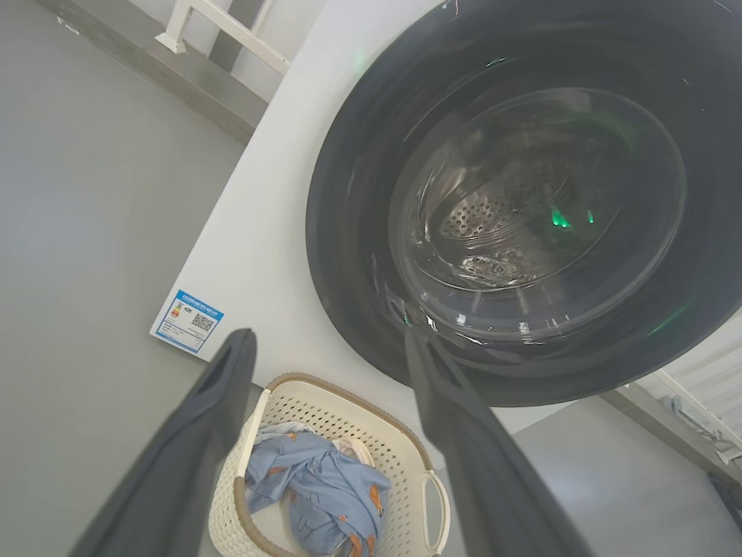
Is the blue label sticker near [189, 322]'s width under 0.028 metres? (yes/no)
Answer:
no
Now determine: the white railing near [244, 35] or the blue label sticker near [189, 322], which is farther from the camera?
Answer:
the white railing
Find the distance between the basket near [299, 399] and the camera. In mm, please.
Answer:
532 millimetres
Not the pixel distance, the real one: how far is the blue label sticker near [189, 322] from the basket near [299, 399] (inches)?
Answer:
7.2 inches
